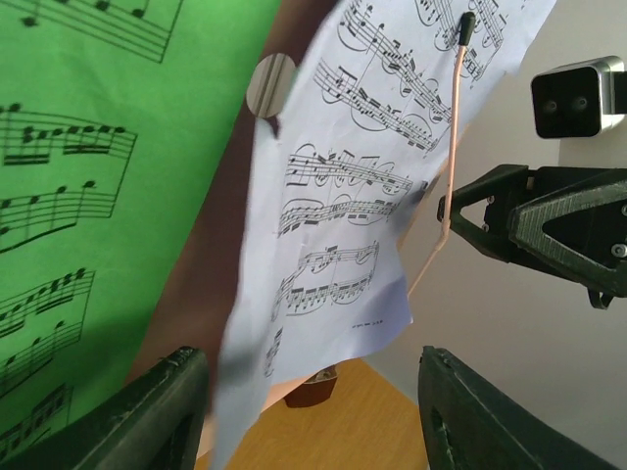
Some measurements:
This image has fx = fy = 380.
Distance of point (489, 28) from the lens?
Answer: 0.192 meters
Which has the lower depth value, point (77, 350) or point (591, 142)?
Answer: point (77, 350)
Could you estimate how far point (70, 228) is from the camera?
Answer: 0.088 meters
